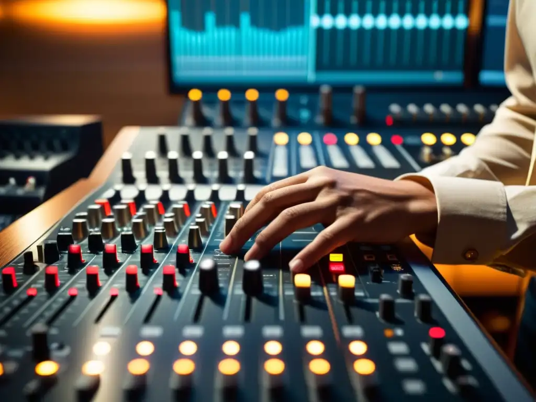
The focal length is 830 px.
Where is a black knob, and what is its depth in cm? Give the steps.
Pixel: (40, 342)
Edges: (39, 322), (41, 360)
Span in pixels = √((41 − 39)² + (360 − 322)²) = 38 px
True span ≈ 2.5 cm
Distance = focal length × true span ÷ span in pixels = 830 × 2.5 ÷ 38 = 54.6 cm
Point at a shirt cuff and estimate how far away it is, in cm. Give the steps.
Pixel: (466, 219)
Edges: (448, 177), (486, 263)
Span in pixels = √((486 − 448)² + (263 − 177)²) = 94 px
True span ≈ 8.2 cm
Distance = focal length × true span ÷ span in pixels = 830 × 8.2 ÷ 94 = 72.4 cm
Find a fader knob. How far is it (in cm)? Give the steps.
Pixel: (208, 276)
Edges: (207, 258), (209, 293)
Span in pixels = √((209 − 207)² + (293 − 258)²) = 35 px
True span ≈ 2.7 cm
Distance = focal length × true span ÷ span in pixels = 830 × 2.7 ÷ 35 = 64.0 cm
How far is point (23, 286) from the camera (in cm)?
63.2
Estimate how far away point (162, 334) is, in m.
0.571
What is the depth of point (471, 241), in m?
0.721
